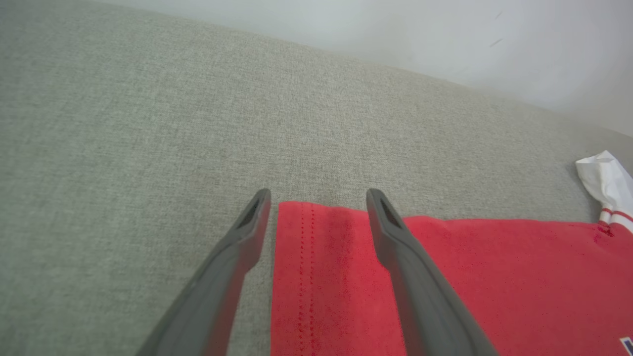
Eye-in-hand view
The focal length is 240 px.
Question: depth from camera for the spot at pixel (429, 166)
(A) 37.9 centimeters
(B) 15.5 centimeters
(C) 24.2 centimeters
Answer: (B) 15.5 centimeters

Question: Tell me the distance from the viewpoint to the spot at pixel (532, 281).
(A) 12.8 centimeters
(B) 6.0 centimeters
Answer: (A) 12.8 centimeters

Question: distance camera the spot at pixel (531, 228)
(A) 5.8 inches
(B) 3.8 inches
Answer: (A) 5.8 inches

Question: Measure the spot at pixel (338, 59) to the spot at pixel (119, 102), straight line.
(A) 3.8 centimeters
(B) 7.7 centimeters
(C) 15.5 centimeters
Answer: (C) 15.5 centimeters

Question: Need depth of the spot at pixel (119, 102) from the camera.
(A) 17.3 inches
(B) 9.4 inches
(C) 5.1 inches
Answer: (C) 5.1 inches

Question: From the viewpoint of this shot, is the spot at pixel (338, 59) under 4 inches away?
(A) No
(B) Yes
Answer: (A) No

